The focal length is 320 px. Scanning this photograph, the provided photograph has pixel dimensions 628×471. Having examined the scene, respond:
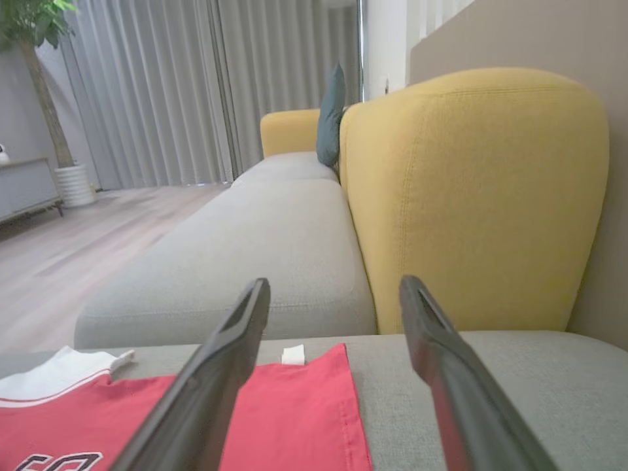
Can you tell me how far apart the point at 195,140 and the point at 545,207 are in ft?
12.32

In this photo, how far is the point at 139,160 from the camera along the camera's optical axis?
3747 millimetres

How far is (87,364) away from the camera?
397 millimetres

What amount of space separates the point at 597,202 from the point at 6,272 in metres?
2.41

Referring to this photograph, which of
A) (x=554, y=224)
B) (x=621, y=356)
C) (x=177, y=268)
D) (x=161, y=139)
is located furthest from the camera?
(x=161, y=139)

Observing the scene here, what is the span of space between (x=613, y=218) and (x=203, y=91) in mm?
3751

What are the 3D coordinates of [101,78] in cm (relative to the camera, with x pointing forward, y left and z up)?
(348.1, 218.6, 160.7)

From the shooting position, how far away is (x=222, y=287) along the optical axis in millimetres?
595

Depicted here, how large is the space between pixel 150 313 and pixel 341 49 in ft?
11.46

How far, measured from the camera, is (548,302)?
0.47 m

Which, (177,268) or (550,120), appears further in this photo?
(177,268)

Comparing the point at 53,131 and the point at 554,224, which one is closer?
the point at 554,224

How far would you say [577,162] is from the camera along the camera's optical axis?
0.40m

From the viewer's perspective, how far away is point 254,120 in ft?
11.82

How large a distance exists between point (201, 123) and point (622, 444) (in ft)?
12.88

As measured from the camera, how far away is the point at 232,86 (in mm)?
3498

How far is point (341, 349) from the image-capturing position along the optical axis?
12.92 inches

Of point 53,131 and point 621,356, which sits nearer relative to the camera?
point 621,356

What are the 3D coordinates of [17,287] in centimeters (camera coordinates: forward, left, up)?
(153.2, 140.4, -24.6)

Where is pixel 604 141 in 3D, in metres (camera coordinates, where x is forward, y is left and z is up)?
(0.394, -0.372, 0.121)

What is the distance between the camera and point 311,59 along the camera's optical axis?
3.41 m

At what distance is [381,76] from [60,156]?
9.653 ft

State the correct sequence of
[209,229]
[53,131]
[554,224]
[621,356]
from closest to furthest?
[621,356], [554,224], [209,229], [53,131]
